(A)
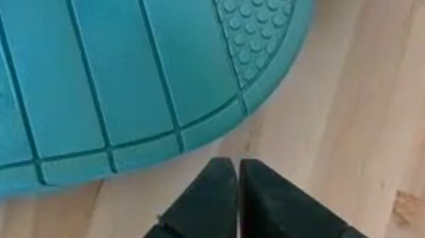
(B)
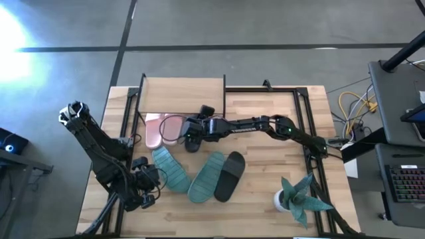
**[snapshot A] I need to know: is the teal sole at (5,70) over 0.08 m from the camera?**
Yes.

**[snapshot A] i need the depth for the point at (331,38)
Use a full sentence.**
The camera depth at the point at (331,38) is 0.264 m.

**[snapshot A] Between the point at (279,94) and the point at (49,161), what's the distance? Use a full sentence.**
The Euclidean distance from the point at (279,94) to the point at (49,161) measures 0.121 m.

